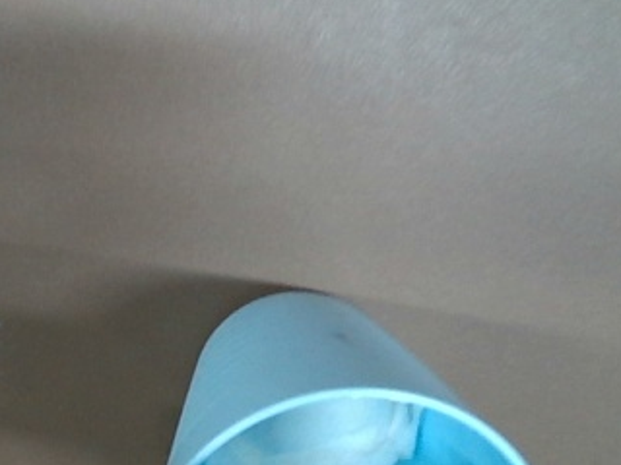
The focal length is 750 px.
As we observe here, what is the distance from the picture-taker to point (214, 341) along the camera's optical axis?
7.78 inches

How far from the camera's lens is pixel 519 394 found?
0.747 feet

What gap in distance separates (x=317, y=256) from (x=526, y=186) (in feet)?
0.193

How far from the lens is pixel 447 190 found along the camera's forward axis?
20.8 centimetres

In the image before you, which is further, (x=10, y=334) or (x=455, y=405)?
(x=10, y=334)

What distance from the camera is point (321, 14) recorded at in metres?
0.191

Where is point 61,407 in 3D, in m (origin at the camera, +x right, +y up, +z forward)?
(-0.072, -0.051, 0.208)

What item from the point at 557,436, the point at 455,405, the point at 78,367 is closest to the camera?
the point at 455,405

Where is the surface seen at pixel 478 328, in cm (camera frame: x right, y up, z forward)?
(4.6, -2.7, 22.0)

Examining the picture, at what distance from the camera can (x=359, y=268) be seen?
0.690 ft

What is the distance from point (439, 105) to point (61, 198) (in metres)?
0.102

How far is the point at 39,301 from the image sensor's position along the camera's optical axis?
0.199 metres

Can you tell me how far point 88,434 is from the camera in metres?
0.212

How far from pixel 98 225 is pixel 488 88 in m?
0.108

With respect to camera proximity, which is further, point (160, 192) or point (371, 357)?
point (160, 192)

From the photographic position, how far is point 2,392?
0.670 feet

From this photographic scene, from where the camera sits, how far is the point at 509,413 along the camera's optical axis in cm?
22.9

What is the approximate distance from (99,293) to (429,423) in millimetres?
93

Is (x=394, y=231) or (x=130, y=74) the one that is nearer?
(x=130, y=74)

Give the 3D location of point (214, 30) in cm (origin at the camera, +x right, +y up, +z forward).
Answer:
(-2.4, 5.1, 18.8)

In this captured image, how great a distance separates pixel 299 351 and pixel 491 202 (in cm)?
8.0

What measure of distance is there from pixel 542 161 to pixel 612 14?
4.0 cm

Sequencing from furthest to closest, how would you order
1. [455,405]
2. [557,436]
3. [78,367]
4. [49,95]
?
[557,436], [78,367], [49,95], [455,405]
